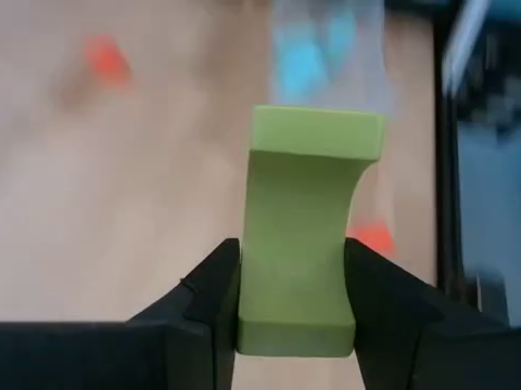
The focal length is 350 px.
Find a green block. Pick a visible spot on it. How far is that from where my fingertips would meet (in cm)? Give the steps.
Where the fingertips would meet: at (291, 259), depth ≈ 11.0 cm
Green block: at (316, 146), depth ≈ 9.4 cm
Ahead = object depth - fingertip depth = 9.4 - 11.0 = -1.6 cm
Right of the fingertips ≈ 0.5 cm
Down from the fingertips ≈ -3.3 cm
Distance = √(ahead² + right² + down²) = √((-1.6)² + 0.5² + (-3.3)²) = 3.7 cm
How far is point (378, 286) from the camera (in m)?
0.075
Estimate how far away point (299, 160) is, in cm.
9.7
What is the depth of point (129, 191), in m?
0.367
